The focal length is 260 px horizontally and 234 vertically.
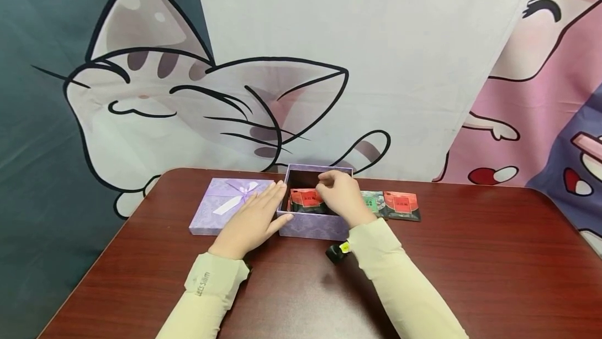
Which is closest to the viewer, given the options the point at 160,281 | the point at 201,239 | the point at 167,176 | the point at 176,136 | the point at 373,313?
the point at 373,313

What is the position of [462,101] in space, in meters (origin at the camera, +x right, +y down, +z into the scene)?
(0.319, -0.148, 0.483)

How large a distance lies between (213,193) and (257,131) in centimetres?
18.7

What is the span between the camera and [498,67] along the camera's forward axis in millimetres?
429

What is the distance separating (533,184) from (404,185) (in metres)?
0.331

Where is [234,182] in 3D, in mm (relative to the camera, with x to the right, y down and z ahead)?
(-156, 33, 624)

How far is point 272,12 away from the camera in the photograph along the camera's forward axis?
1.316ft

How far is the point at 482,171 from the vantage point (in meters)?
0.622

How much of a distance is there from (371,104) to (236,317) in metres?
0.487

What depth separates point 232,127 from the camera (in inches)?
23.39

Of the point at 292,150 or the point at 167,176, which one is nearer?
the point at 292,150

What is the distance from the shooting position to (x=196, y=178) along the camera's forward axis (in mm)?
715

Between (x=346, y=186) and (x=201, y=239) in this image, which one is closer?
(x=346, y=186)

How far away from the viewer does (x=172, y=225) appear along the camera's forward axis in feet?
1.915

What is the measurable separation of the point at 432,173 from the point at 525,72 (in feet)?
0.989

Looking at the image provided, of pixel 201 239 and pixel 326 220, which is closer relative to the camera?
pixel 326 220

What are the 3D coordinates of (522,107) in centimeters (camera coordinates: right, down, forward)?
(44.9, -13.9, 48.7)

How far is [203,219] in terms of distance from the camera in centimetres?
55.0

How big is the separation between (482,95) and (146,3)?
2.036ft

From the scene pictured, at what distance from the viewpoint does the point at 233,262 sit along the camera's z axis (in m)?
0.399

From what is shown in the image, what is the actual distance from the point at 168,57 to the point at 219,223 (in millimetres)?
367

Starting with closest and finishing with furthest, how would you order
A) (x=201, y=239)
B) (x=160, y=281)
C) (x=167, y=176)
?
(x=160, y=281)
(x=201, y=239)
(x=167, y=176)

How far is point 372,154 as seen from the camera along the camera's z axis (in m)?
0.607
